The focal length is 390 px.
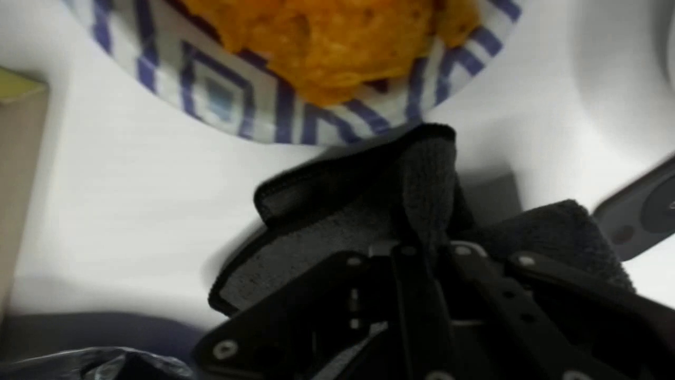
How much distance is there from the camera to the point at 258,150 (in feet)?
0.55

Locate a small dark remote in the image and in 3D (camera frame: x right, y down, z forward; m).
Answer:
(651, 211), at (0.170, 0.011, 0.212)

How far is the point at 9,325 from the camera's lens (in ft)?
0.64

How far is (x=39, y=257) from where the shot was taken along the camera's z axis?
0.18 m

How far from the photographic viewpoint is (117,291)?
7.62 inches

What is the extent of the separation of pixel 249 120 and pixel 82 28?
7.3cm

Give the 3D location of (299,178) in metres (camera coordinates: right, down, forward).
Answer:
(-0.018, -0.006, 0.174)

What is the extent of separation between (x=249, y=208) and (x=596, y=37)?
170 millimetres

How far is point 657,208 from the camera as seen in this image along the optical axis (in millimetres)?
211

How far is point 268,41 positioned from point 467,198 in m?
0.12

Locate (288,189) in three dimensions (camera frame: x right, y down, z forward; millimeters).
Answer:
(-24, -1, 176)

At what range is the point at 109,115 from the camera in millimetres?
153

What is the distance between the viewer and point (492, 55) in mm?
127

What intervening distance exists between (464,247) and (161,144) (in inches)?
4.98

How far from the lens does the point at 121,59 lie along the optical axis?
110 mm

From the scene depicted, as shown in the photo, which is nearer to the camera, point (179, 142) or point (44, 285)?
point (179, 142)

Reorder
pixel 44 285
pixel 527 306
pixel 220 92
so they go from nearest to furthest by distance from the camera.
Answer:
pixel 527 306, pixel 220 92, pixel 44 285

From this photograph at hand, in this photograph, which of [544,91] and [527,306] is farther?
[544,91]

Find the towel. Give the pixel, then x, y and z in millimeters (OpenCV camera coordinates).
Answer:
(301,258), at (-18, 32, 183)
